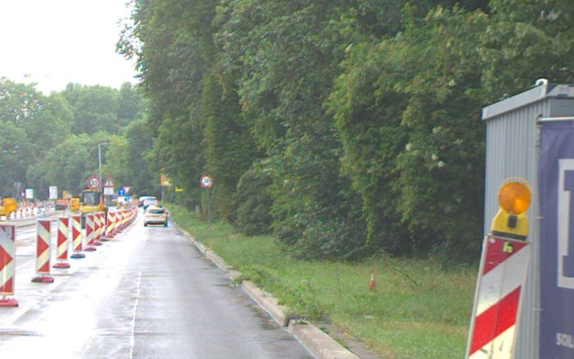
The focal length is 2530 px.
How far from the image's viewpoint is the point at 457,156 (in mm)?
43352

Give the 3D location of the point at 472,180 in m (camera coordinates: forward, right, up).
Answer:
(44.05, 3.22, -0.02)

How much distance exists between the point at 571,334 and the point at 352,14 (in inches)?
1456

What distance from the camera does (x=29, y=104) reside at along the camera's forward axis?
25.6 meters

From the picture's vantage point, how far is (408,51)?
4533 cm

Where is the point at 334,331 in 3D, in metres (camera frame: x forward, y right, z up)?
(26.95, 0.51, -1.61)

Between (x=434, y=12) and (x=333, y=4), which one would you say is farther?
(x=333, y=4)

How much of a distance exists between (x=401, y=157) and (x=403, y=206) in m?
0.92

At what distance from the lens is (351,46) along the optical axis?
54008mm

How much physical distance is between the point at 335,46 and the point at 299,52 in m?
1.45

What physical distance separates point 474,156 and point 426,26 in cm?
338

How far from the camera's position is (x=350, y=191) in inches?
2137

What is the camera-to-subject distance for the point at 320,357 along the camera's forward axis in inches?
978

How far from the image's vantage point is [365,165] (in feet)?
172

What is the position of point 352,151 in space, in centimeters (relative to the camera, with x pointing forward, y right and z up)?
(5284, 136, 58)

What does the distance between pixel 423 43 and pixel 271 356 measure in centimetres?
2104

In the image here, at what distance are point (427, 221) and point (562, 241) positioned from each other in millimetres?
36016

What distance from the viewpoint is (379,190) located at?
51486mm

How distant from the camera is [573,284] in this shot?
1532 cm
